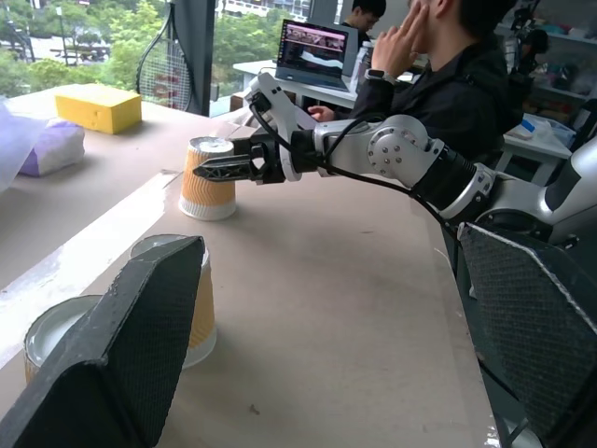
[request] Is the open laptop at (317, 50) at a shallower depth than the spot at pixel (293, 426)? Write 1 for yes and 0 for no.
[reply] 0
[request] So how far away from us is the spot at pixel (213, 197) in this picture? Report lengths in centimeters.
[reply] I'd estimate 42.6 centimeters.
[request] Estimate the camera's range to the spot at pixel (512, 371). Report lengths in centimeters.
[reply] I'd say 7.6 centimeters.
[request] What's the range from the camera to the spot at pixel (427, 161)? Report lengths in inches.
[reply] Depth: 14.0 inches.
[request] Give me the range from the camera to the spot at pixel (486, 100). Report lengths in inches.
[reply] It's about 32.5 inches away.
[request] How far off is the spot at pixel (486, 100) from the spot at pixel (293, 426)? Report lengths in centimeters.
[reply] Just about 83.0 centimeters.
